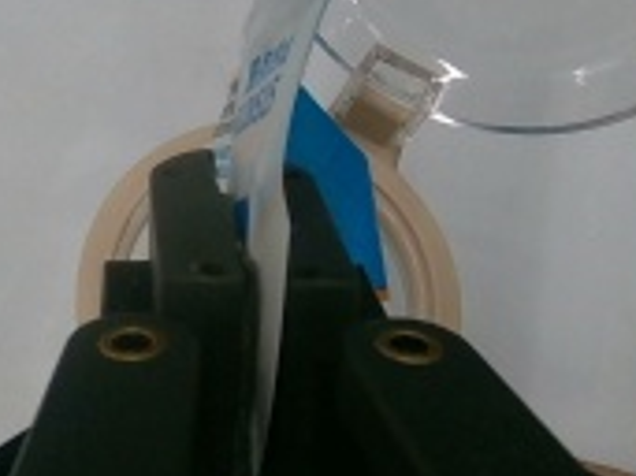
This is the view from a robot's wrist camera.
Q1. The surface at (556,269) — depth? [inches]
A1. Approximately 11.5in

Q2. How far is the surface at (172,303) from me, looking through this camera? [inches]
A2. Approximately 3.4in

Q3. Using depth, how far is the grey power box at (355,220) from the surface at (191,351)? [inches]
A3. Not in this picture

